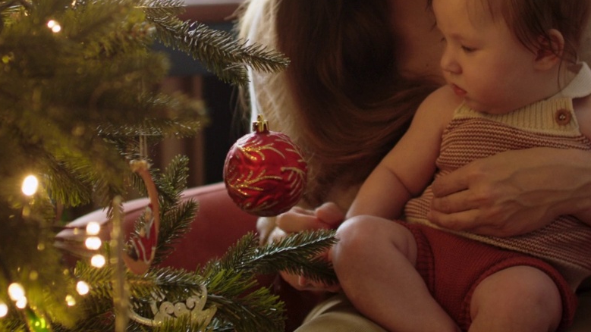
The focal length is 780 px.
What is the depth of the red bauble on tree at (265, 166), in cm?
79.4
